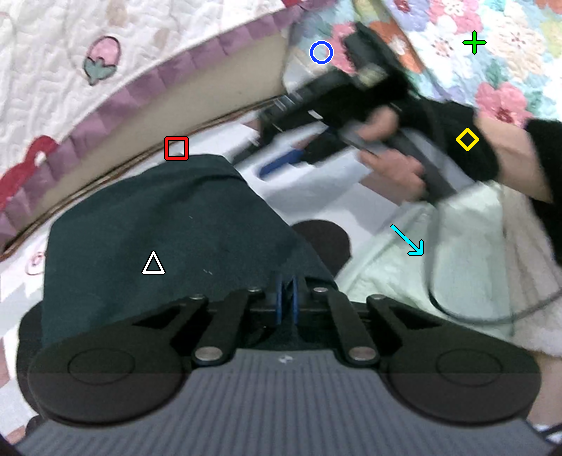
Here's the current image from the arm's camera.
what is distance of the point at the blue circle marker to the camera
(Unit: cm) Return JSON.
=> {"answer_cm": 50.9}
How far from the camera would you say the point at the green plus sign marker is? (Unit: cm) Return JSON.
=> {"answer_cm": 36.9}
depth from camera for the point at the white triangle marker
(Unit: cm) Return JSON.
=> {"answer_cm": 19.2}
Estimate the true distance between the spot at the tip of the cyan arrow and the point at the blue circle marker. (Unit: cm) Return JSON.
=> {"answer_cm": 48.7}
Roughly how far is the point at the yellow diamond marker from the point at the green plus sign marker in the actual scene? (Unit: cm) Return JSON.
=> {"answer_cm": 47.0}
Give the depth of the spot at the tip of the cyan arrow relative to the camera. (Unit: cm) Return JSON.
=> {"answer_cm": 26.3}
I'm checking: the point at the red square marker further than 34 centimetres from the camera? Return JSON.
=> {"answer": true}
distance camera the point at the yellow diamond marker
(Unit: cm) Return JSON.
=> {"answer_cm": 17.5}
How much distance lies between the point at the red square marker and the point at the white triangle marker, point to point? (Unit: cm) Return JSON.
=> {"answer_cm": 30.9}
